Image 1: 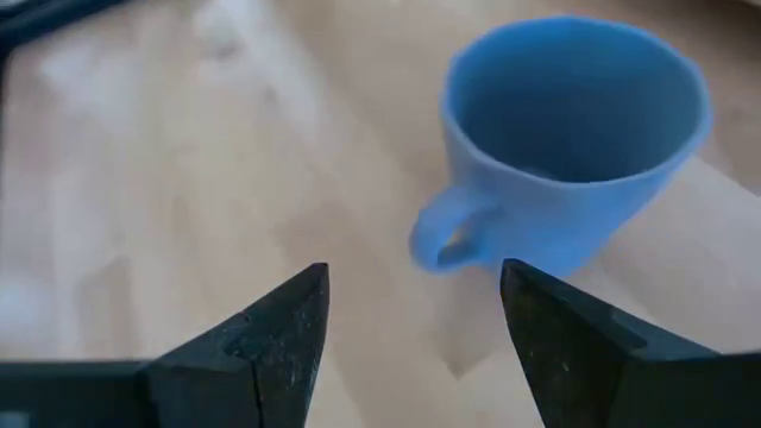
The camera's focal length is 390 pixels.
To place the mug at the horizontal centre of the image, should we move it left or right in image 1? Left
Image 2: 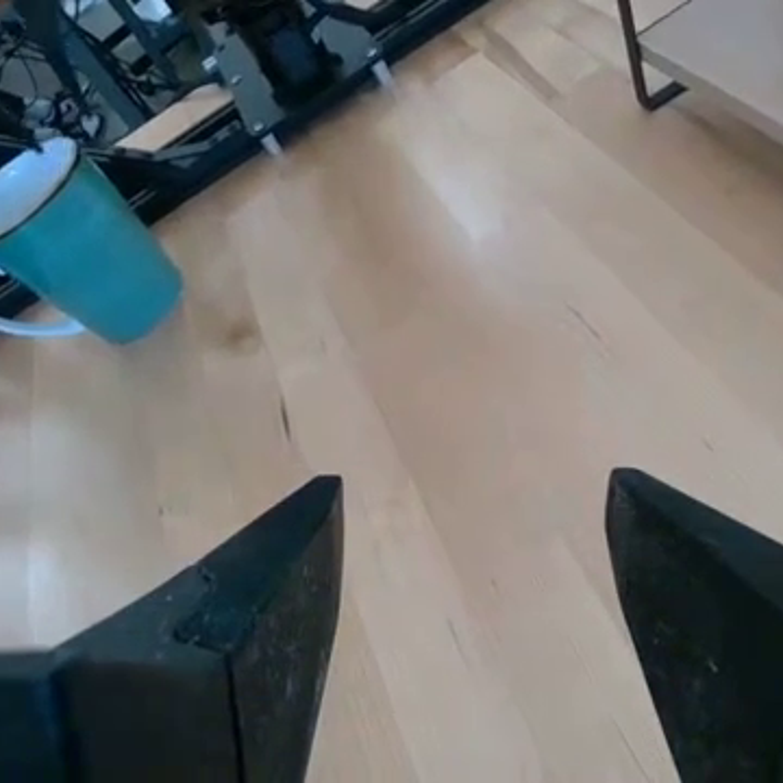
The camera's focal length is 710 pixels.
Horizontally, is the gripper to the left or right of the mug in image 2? Right
